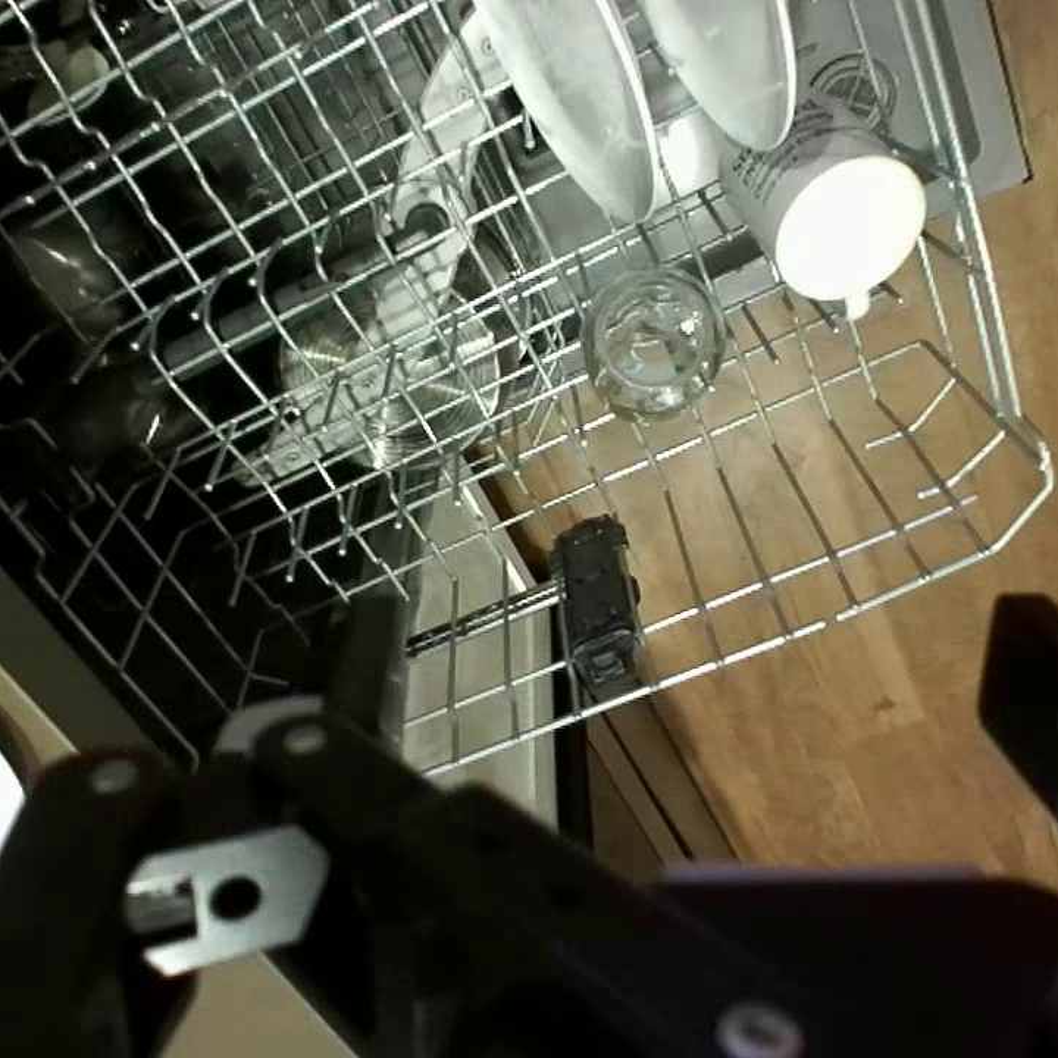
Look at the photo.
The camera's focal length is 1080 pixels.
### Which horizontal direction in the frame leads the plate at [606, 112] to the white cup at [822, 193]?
right

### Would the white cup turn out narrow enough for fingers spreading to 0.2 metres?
yes

